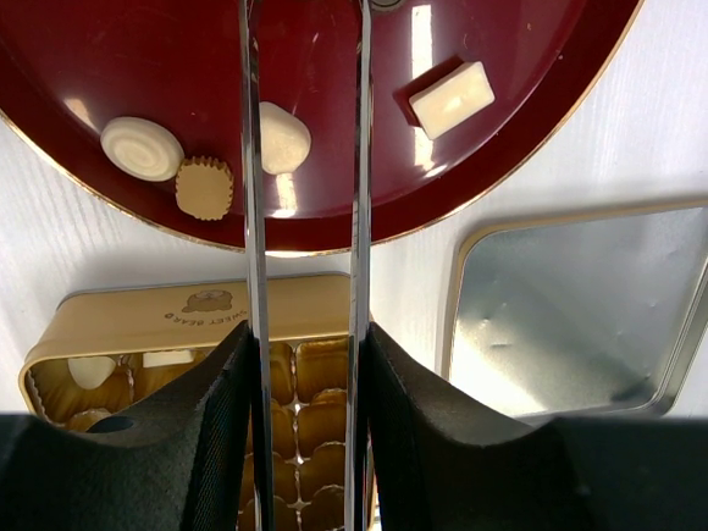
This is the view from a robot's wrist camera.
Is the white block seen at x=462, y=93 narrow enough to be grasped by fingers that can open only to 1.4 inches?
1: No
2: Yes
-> 2
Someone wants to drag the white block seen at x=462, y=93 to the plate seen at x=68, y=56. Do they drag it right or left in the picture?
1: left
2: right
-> 1
